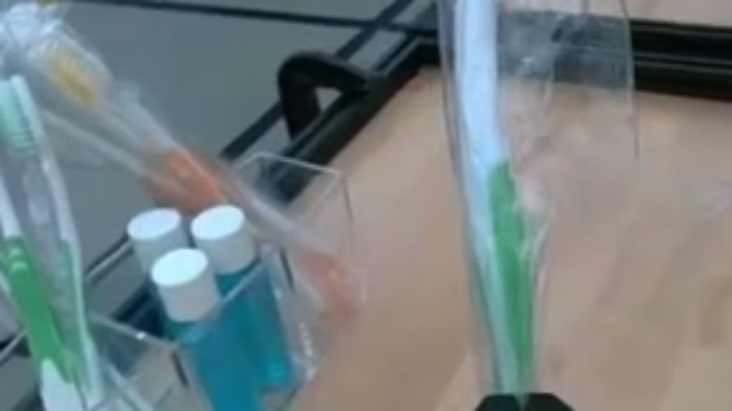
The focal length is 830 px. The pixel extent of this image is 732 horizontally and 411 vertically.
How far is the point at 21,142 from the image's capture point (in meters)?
0.326

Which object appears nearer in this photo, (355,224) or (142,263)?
(142,263)

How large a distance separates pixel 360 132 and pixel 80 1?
318.7cm

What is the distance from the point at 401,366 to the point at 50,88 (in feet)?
0.637

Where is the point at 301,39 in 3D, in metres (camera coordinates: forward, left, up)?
(2.834, 0.204, 0.541)

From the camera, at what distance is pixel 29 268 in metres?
0.328

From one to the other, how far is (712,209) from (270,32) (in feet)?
8.528

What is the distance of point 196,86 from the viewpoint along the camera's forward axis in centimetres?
267.5

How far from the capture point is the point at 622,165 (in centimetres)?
50.0

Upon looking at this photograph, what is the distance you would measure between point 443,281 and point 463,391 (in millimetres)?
80

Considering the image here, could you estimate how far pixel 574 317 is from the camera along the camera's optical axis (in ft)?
1.324

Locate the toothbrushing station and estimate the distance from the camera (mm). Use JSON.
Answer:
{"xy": [163, 386], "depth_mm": 327}

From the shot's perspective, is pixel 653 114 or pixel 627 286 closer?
pixel 627 286

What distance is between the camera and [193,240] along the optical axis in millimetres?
360

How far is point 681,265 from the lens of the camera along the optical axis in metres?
0.420

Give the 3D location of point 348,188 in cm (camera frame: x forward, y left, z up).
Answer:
(52.5, 1.0, 0.9)

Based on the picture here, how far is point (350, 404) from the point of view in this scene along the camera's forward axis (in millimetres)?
382

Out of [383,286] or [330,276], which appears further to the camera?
[383,286]
